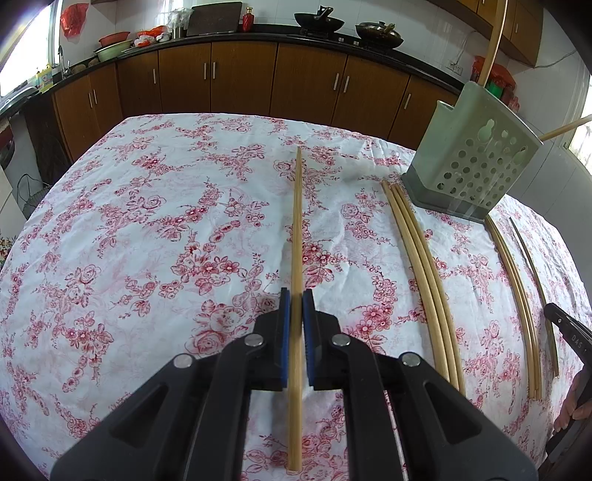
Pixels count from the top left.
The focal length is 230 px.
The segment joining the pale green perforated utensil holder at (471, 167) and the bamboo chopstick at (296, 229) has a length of 7.1 inches.
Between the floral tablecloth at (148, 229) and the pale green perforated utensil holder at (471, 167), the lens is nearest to the floral tablecloth.
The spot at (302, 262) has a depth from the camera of 5.7 inches.
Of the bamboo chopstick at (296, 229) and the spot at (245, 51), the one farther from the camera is the spot at (245, 51).
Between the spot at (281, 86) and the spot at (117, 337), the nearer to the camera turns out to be the spot at (117, 337).
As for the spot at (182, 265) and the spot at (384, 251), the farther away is the spot at (384, 251).
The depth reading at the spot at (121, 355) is 3.4 inches.
